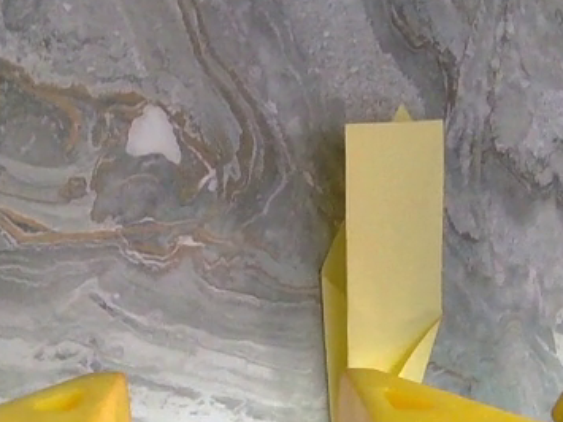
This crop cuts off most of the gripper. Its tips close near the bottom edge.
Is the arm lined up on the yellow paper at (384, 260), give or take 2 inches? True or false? False.
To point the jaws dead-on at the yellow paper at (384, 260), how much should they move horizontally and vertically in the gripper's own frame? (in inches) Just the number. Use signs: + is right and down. [2.6, 3.0]
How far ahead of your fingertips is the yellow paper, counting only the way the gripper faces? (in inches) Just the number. 6.0
